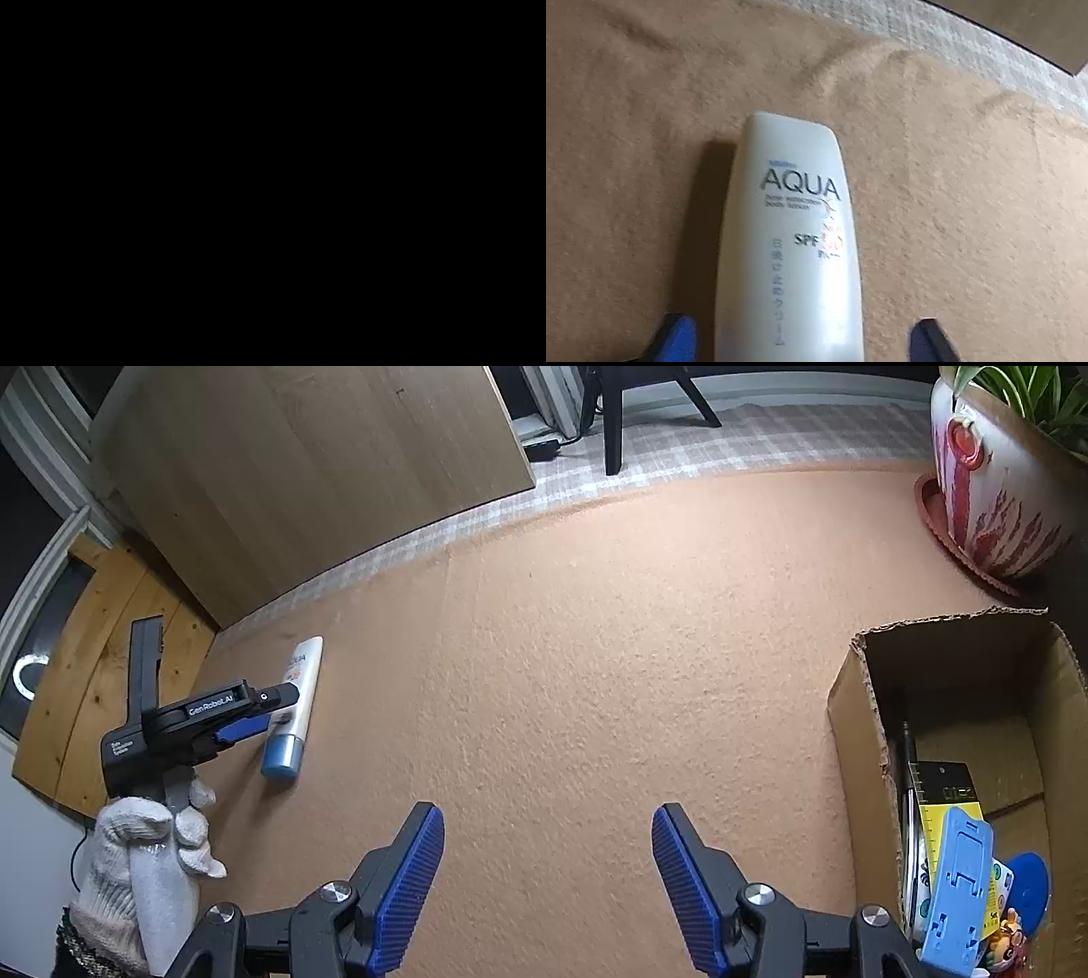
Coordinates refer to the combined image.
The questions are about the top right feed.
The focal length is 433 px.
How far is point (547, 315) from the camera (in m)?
0.12
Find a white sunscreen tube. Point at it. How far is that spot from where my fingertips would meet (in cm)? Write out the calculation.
Where the fingertips would meet: at (800, 319), depth ≈ 13.1 cm
White sunscreen tube: at (790, 292), depth ≈ 12.6 cm
Forward = object depth - fingertip depth = 12.6 - 13.1 = -0.5 cm
Right of the fingertips ≈ -0.3 cm
Down from the fingertips ≈ -1.0 cm
Distance = √(forward² + right² + down²) = √((-0.5)² + (-0.3)² + (-1.0)²) = 1.2 cm
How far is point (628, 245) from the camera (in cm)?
14.1
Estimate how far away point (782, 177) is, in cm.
14.4
